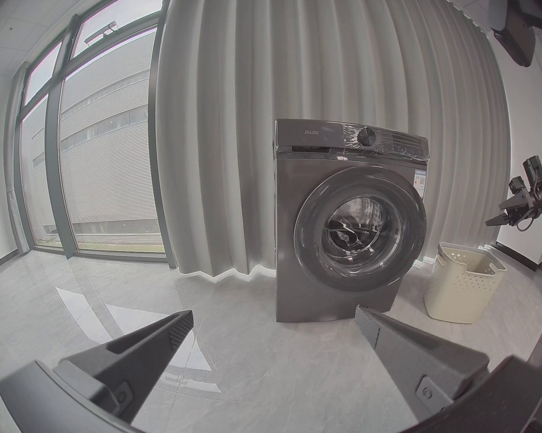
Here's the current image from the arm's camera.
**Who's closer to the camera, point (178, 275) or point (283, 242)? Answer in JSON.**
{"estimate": "point (283, 242)"}

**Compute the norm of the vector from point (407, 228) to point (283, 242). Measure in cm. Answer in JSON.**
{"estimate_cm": 45.2}

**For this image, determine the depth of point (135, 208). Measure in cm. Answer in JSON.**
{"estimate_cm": 122.1}

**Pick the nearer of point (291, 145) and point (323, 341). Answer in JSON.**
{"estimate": "point (291, 145)"}

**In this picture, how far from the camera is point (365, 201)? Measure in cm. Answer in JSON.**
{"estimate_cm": 56.9}

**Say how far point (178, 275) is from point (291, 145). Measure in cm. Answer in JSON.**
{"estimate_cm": 112.9}

